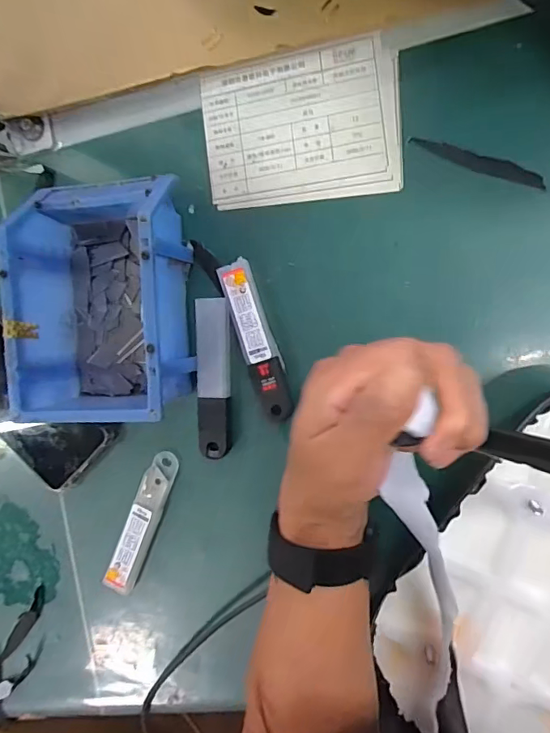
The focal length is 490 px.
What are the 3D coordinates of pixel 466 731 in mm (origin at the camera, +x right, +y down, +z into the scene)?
(128, 243, 330)

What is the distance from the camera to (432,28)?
0.335 metres

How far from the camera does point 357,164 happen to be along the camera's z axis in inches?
14.23

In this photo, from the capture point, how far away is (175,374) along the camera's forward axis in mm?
375

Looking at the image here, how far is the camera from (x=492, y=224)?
13.61 inches

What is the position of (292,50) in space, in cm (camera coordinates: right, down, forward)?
(1.4, -24.1, 36.0)

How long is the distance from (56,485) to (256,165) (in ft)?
1.045

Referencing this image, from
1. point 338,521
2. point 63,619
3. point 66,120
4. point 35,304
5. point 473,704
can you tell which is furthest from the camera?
point 63,619

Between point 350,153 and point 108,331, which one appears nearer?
point 350,153

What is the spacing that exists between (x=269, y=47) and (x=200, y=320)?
0.706ft

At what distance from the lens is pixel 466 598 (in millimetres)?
319

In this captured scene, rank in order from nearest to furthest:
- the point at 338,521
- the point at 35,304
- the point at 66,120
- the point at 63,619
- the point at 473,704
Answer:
the point at 338,521 → the point at 473,704 → the point at 35,304 → the point at 66,120 → the point at 63,619

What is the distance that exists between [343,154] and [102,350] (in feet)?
0.829

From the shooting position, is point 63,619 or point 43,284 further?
point 63,619

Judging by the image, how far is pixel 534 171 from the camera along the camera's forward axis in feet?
1.084

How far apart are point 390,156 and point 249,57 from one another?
13.5 centimetres

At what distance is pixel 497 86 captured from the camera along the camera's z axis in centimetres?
33.0

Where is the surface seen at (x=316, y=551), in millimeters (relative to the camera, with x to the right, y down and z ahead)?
(22, 94, 254)

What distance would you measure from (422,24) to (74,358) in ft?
1.221

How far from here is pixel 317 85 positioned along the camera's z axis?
362 millimetres

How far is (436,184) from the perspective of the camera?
0.350 metres

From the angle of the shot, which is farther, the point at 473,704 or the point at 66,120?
the point at 66,120

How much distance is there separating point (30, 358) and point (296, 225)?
0.225 m
